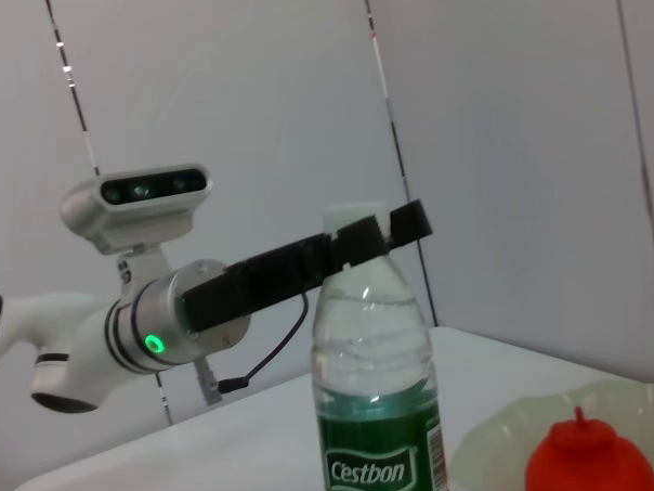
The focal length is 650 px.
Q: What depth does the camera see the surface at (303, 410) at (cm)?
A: 77.9 centimeters
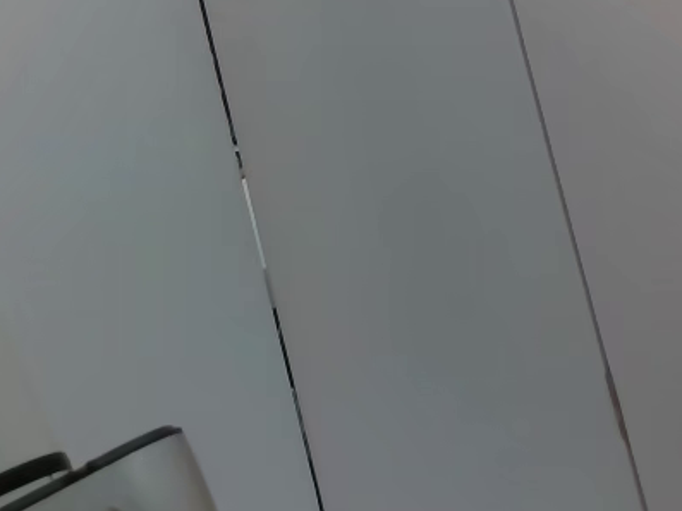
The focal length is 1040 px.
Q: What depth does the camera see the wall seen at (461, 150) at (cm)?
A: 81.0 centimeters
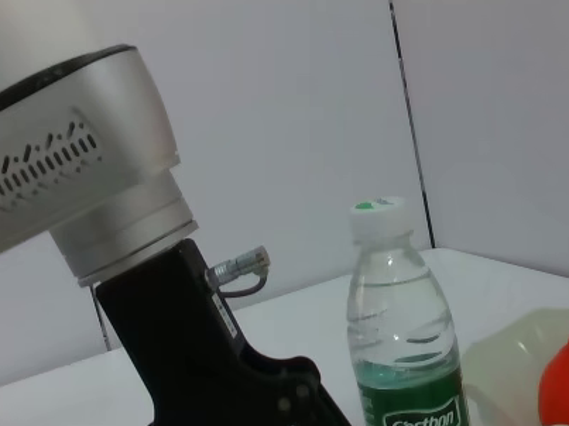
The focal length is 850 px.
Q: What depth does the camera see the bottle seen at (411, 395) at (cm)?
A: 44.9 centimeters
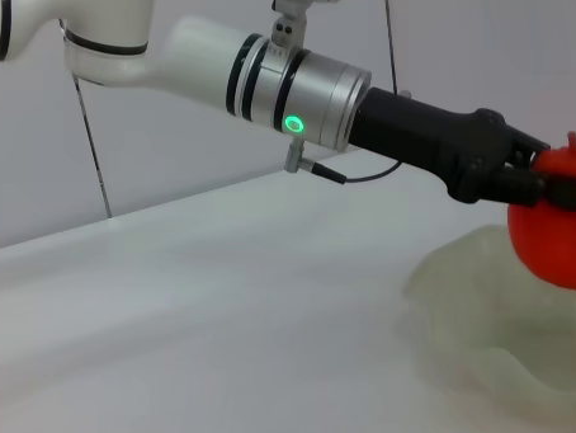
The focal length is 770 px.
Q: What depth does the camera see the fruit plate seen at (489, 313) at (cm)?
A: 57.8 centimeters
